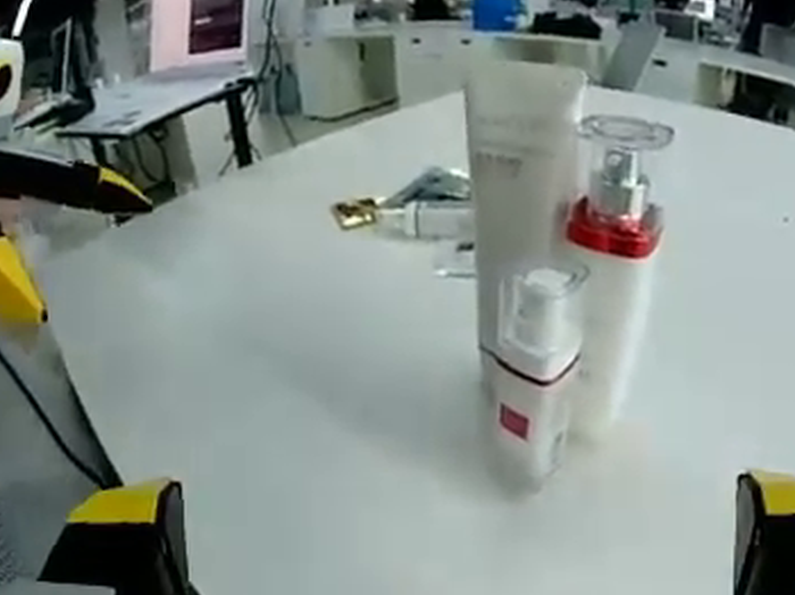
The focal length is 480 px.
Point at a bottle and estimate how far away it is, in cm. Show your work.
Position in the image: (539, 350)
Edges: (492, 366), (571, 379)
Size in pixels = sqrt((571 - 492)**2 + (379 - 366)**2) = 80 px
Actual size ~ 3.2 cm
Distance = focal length * actual size / size in pixels = 480 * 3.2 / 80 = 19.2 cm
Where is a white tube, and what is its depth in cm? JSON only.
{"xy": [523, 107], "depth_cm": 19.3}
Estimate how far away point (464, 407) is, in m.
0.277
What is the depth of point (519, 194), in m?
0.210
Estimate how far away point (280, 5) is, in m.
3.548
